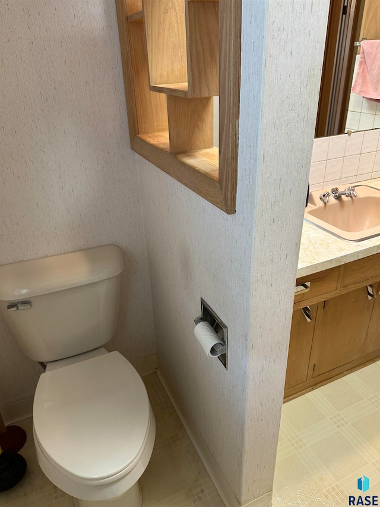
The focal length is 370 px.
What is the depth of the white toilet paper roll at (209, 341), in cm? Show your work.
Edges: (198, 322), (219, 356)
Physical size ≈ 11.1 cm
Size in the image = sqrt((219 - 198)^2 + (356 - 322)^2) = 40 px
Distance from the camera = focal length * physical size / size in the image = 370 * 11.1 / 40 = 102.7 cm
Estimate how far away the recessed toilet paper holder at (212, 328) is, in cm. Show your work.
Edges: (201, 298), (226, 369)
Physical size ≈ 22.1 cm
Size in the image = sqrt((226 - 201)^2 + (369 - 298)^2) = 75 px
Distance from the camera = focal length * physical size / size in the image = 370 * 22.1 / 75 = 109.0 cm
